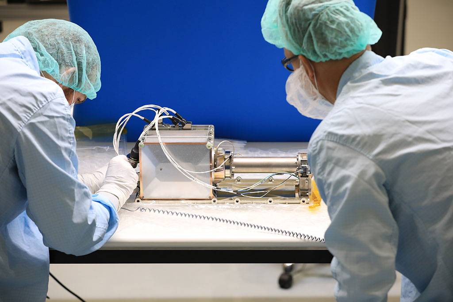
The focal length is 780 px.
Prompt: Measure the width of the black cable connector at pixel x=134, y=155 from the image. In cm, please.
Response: Looks like 3.1 cm.

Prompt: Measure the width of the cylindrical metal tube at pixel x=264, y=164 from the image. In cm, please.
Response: Looks like 4.6 cm.

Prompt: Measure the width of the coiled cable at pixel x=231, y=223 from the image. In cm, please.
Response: Looks like 1.1 cm.

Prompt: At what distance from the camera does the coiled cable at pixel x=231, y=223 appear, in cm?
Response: 210.2 cm.

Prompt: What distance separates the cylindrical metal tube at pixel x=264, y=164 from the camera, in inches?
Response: Depth: 88.0 in.

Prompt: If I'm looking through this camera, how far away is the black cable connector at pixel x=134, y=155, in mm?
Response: The depth is 2220 mm.

